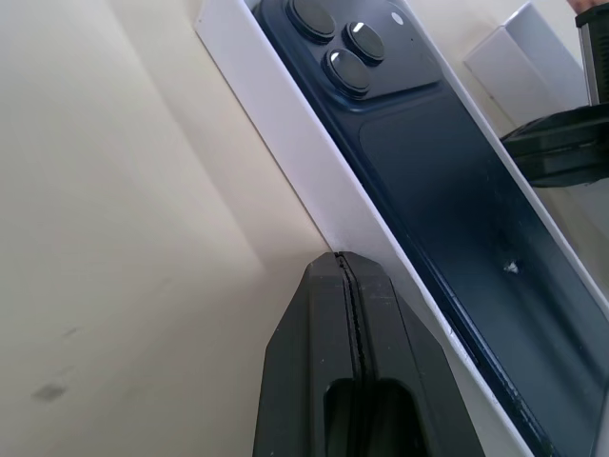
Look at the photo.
Tell me if the spot at pixel (563, 266) is farther away than the spot at pixel (253, 218). yes
Camera distance of the shallow white rectangular carton near (286, 143)? Tell me briefly. 0.104 m.
0.2 m: is the spot at pixel (225, 194) farther than that from the camera? no
How far is the spot at pixel (372, 113) from where the picture was taken? Tell me briefly. 0.109 m from the camera.
Checking: how far is the shallow white rectangular carton near (286, 143) from the spot at pixel (395, 189)? Tell me briefly. Best guess: 0.032 m.
